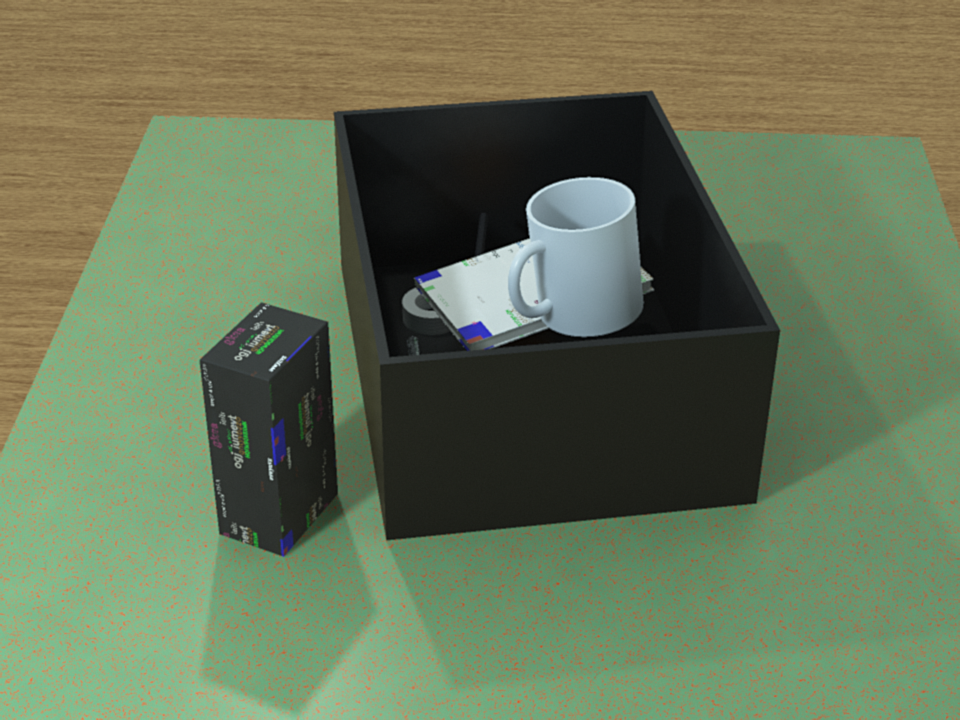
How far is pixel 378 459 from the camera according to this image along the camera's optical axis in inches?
51.21

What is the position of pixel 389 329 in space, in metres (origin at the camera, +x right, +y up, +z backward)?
(-0.083, 0.028, -1.524)

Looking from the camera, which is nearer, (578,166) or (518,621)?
(518,621)

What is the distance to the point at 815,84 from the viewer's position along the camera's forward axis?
340.2 cm

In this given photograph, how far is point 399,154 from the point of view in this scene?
1.542 metres

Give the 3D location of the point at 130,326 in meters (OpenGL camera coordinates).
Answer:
(-0.323, 0.031, -1.530)

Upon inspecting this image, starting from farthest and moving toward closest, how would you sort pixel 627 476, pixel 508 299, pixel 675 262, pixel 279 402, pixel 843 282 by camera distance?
1. pixel 843 282
2. pixel 675 262
3. pixel 508 299
4. pixel 627 476
5. pixel 279 402

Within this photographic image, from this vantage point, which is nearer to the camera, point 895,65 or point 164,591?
point 164,591

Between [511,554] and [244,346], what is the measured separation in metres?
0.264

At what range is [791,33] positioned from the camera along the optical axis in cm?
360.4

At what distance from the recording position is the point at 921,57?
3.510 metres

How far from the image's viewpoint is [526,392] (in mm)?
1230

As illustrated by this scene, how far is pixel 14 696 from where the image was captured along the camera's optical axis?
3.803ft

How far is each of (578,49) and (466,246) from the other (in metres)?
2.008

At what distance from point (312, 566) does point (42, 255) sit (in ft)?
5.681

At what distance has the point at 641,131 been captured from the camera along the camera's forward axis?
1.568 metres

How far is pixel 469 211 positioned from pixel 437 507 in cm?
40.2

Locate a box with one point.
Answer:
[271, 427]
